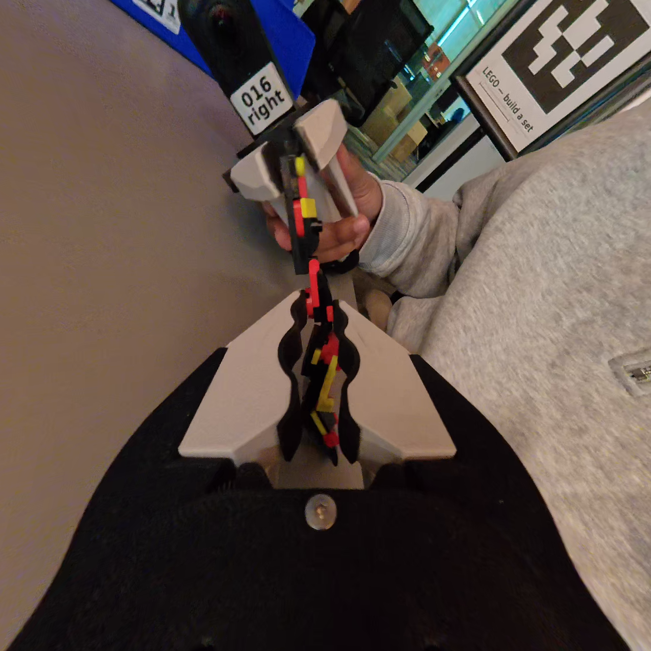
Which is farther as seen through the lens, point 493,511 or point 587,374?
point 587,374

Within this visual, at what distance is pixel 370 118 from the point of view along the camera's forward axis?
3.571 meters

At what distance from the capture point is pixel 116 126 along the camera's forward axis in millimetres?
193

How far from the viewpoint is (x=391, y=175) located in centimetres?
358.4

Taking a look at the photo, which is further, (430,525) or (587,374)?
(587,374)

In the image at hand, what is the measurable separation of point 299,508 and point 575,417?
20.3 centimetres

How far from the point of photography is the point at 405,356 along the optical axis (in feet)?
0.306

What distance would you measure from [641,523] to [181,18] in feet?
1.263

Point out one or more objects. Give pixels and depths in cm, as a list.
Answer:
- thin red link (313, 278): 13.2 cm
- marker sign (563, 60): 50.3 cm

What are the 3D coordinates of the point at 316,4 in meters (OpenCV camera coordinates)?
(-0.053, -1.979, 1.686)

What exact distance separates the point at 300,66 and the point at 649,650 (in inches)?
20.40

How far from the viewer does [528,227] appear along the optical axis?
22.1 centimetres

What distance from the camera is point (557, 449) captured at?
0.551 feet

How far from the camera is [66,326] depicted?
4.74 inches

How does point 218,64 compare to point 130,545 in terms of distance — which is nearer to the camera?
point 130,545

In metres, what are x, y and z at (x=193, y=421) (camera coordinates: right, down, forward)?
(-0.034, 0.025, 0.071)

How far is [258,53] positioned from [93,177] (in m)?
0.137

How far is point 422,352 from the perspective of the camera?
0.723 feet
